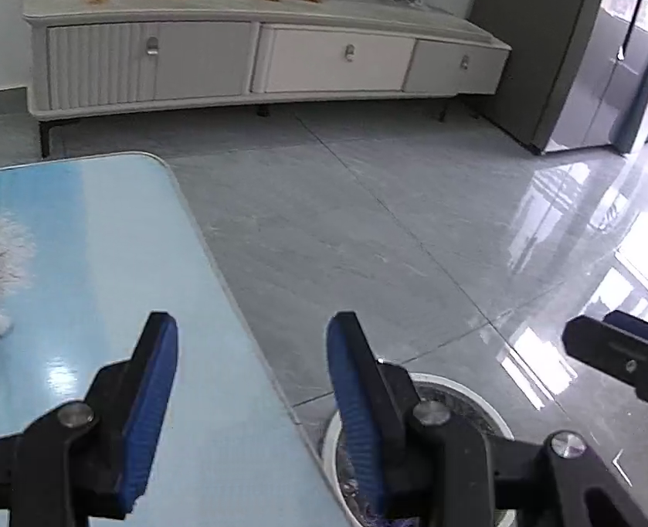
[INFO] point 283,121 depth (cm): 155.4
[INFO] sensor-to-point 70,365 distance (cm): 25.9
[INFO] depth at point 528,423 (cm): 88.2
[INFO] camera-to-point 239,264 distance (cm): 101.3
[INFO] depth order point 377,52 vs point 423,289 - farther: point 377,52
[INFO] distance point 239,264 to point 619,222 (cm): 156.0
